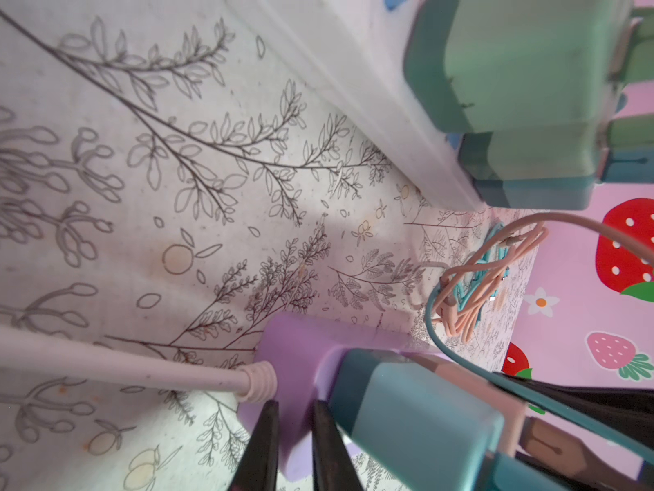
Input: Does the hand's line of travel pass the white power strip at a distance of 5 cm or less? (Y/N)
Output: N
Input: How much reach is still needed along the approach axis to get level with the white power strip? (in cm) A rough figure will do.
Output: roughly 3 cm
